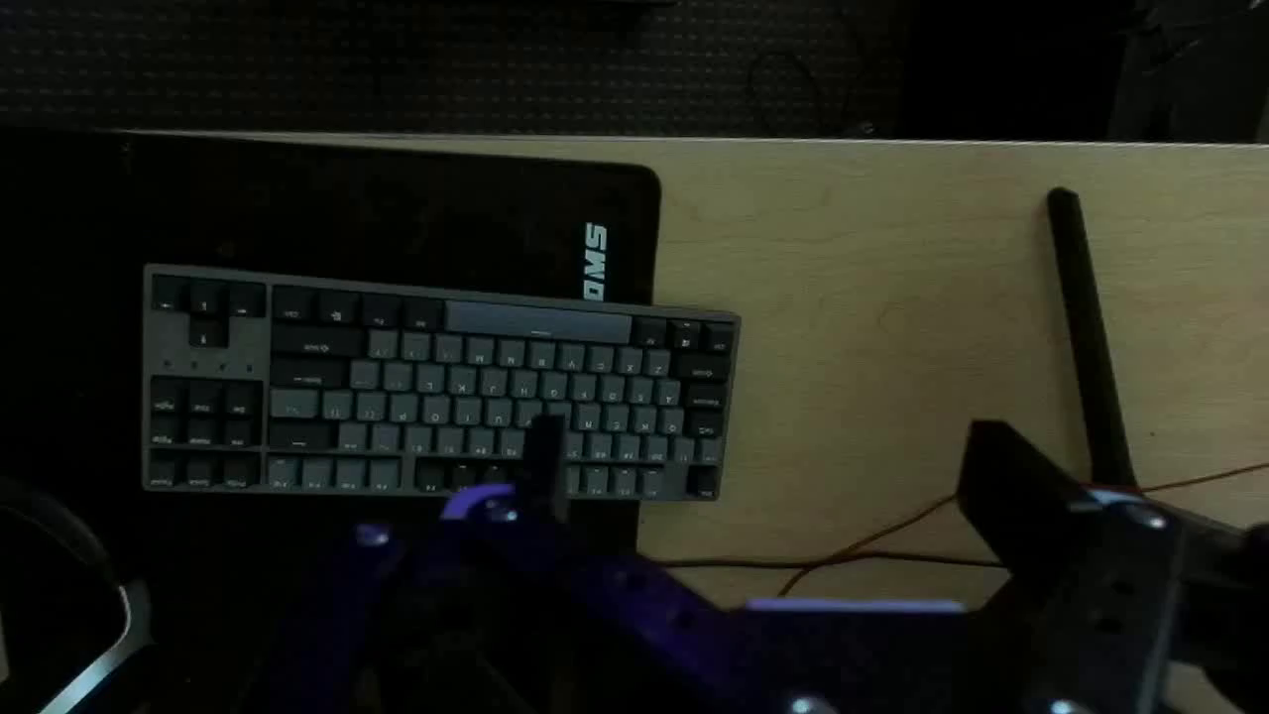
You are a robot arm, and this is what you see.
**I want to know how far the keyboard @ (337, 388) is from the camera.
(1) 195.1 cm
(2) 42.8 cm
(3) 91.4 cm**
(2) 42.8 cm

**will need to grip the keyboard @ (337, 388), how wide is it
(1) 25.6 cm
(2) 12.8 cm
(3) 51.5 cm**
(2) 12.8 cm

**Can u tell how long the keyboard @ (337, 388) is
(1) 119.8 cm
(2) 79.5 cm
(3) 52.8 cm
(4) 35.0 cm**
(4) 35.0 cm

